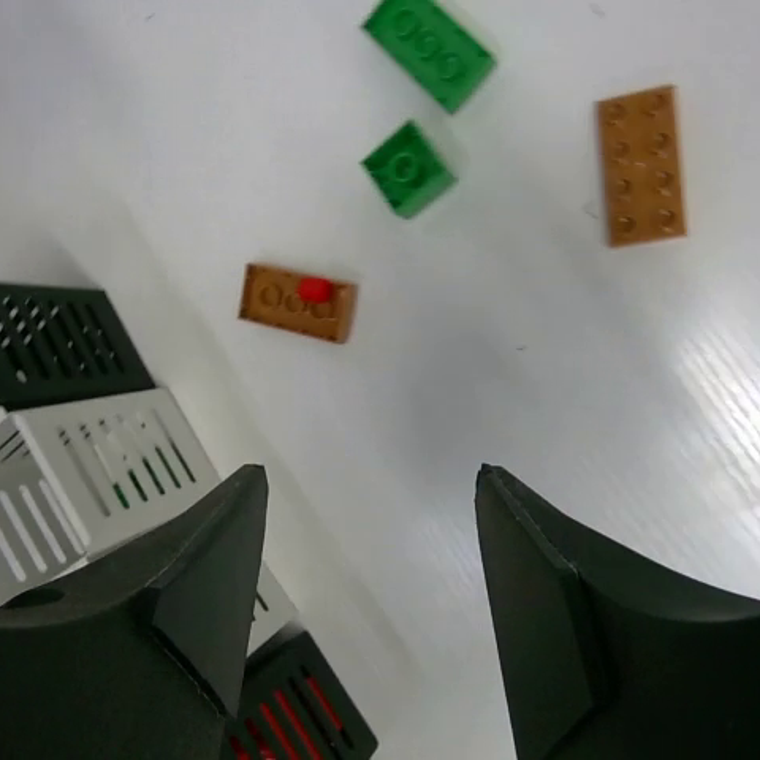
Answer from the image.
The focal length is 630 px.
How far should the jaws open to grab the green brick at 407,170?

3.0 centimetres

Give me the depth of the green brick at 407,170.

29.5 centimetres

